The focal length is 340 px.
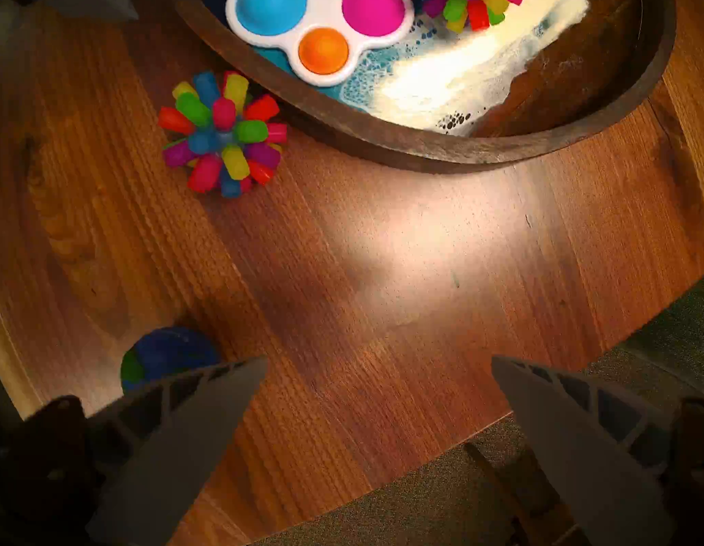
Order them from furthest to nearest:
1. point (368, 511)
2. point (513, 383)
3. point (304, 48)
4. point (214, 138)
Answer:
point (368, 511) > point (304, 48) > point (214, 138) > point (513, 383)

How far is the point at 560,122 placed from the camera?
229 millimetres

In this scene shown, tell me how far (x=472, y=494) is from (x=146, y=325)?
1331 millimetres

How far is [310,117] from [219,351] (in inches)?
7.04

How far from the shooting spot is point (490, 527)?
3.822 ft

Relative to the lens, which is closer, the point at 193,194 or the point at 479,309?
the point at 193,194

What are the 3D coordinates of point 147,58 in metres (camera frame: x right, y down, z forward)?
(-0.154, -0.158, 0.221)

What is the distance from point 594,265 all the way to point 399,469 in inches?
9.60

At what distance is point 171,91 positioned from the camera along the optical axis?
0.226 m

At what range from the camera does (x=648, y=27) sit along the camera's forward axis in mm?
205

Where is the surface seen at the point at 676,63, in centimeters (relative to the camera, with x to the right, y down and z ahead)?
(31.9, -21.1, 23.5)

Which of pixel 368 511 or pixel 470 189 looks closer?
pixel 470 189

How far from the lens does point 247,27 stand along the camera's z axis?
203mm

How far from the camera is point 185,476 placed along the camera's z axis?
73mm

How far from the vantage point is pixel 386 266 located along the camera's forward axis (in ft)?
0.819

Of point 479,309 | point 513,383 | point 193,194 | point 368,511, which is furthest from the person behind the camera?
point 368,511

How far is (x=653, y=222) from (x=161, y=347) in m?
0.408

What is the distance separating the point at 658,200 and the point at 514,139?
18.9cm

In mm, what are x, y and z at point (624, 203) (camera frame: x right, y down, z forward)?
(238, -61, 251)

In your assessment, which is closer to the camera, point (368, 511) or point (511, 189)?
point (511, 189)

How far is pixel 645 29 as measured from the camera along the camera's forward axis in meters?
0.209

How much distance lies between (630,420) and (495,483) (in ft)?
3.821

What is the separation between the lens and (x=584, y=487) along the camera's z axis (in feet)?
0.200
